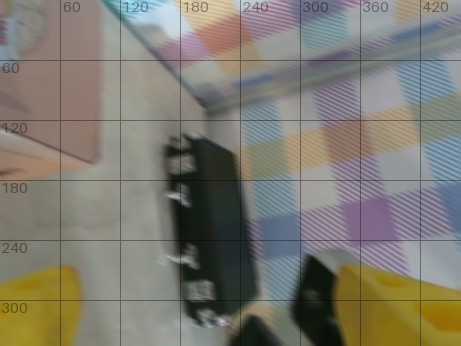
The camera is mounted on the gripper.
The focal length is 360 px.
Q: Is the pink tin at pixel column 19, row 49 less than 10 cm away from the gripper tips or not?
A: Nope
